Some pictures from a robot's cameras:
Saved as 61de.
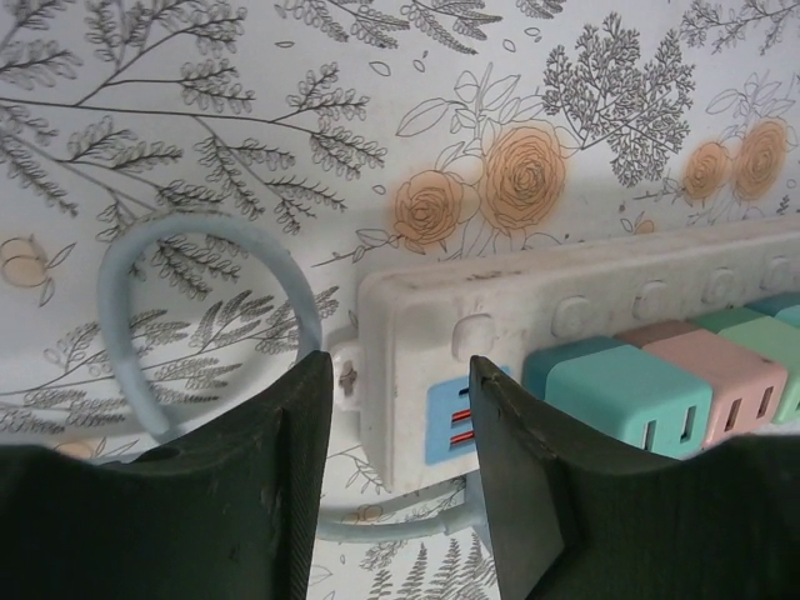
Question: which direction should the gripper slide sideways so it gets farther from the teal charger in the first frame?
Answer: left

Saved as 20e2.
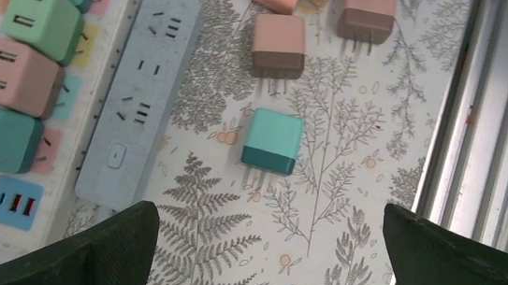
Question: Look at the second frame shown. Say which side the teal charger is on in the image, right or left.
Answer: left

